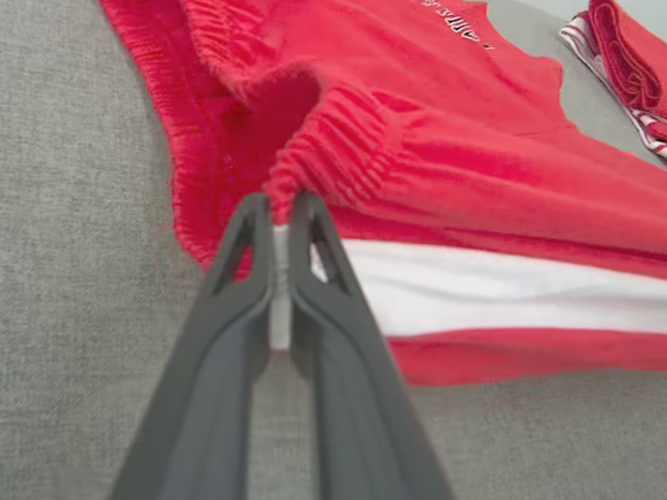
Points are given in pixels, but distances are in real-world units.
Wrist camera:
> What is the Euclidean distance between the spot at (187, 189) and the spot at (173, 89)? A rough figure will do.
4 centimetres
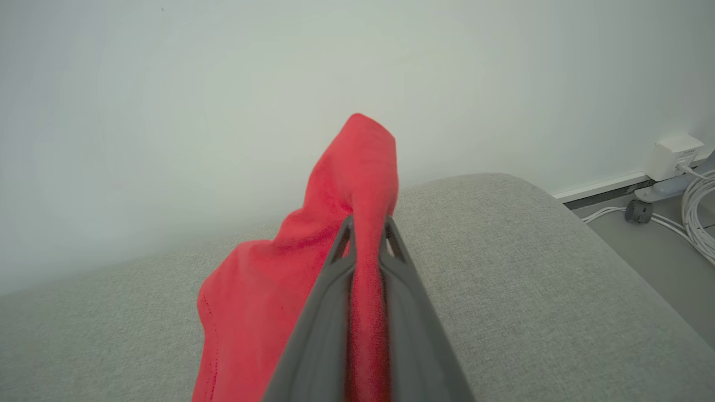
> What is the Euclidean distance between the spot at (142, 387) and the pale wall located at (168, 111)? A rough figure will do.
29 centimetres
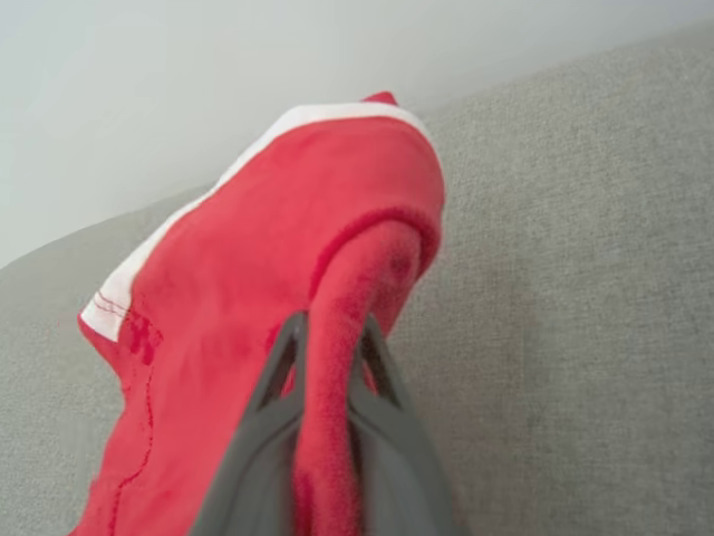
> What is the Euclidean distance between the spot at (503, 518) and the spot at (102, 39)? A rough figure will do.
45 centimetres
